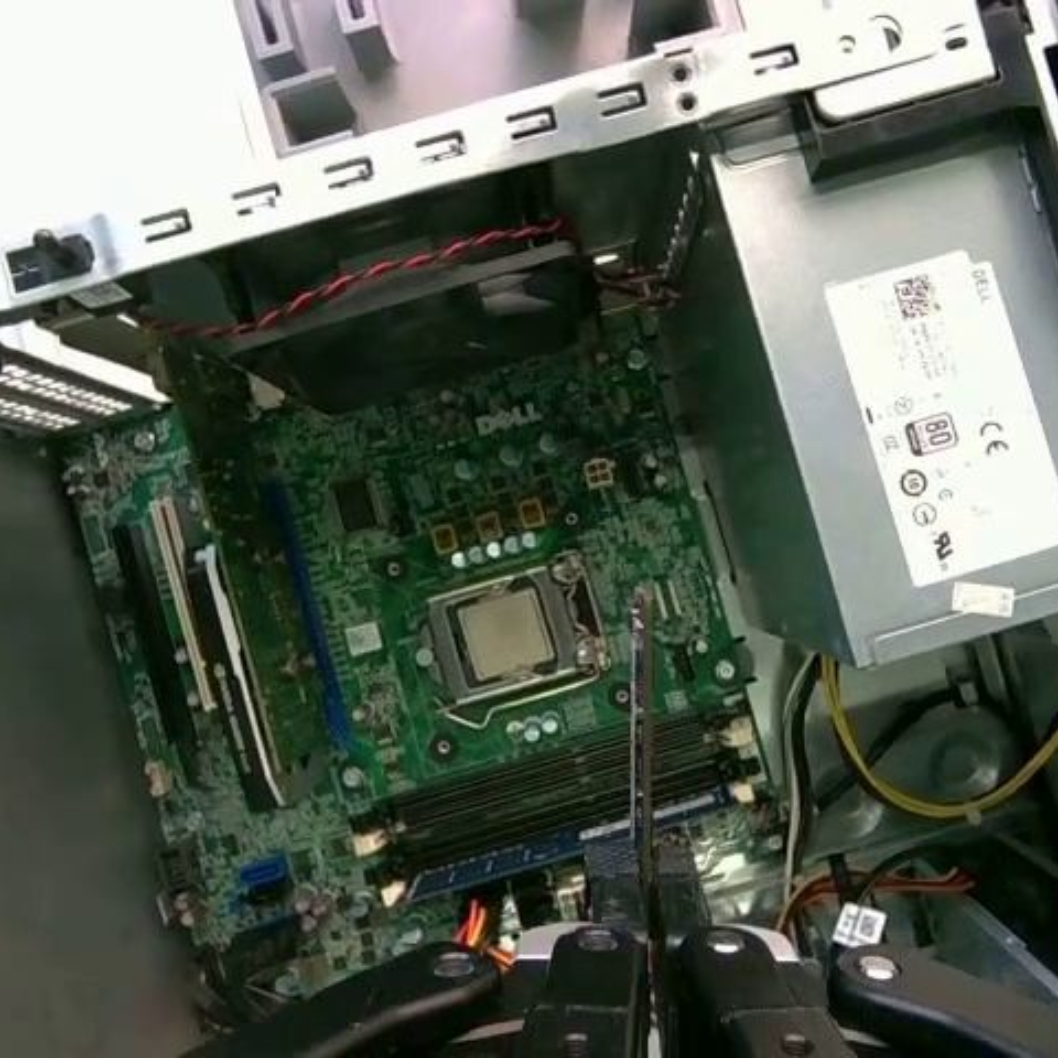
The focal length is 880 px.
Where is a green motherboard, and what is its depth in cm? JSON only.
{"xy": [369, 607], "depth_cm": 35.5}
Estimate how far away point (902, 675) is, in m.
0.36
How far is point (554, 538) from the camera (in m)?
0.35
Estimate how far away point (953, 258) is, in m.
0.22
